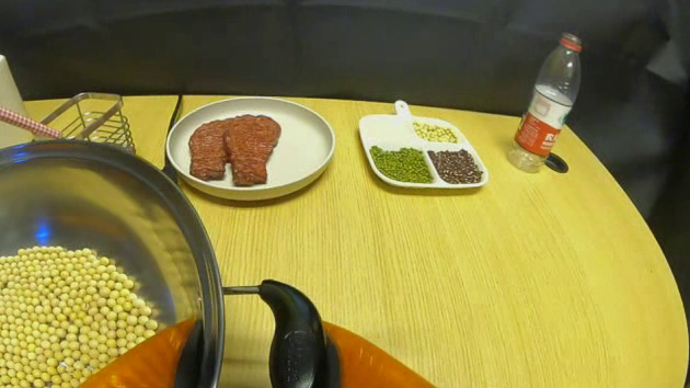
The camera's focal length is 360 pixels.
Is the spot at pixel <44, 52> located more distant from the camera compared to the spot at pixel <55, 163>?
Yes.

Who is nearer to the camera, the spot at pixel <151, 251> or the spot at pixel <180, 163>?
The spot at pixel <151, 251>.

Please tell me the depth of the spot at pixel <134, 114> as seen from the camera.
44.2 centimeters.

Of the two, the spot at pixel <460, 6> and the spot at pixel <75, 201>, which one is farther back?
The spot at pixel <460, 6>.

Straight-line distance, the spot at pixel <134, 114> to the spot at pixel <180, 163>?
17.7 centimeters.

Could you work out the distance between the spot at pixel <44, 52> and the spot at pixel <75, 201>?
48.1 centimeters.

